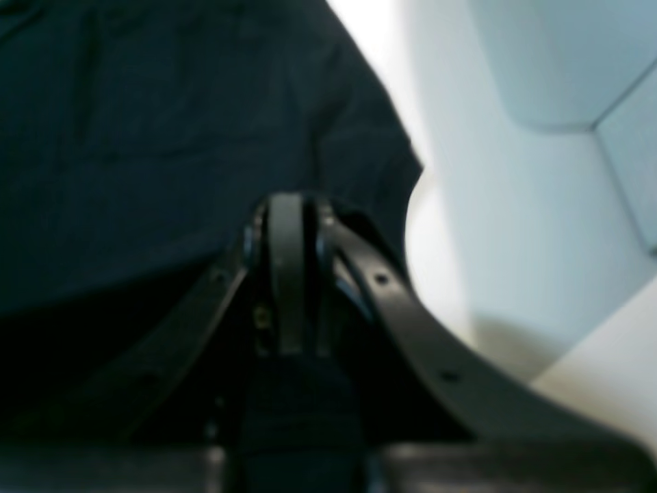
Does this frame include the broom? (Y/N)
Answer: N
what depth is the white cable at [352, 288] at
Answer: I can't find the white cable in this picture.
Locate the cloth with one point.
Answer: [70, 171]
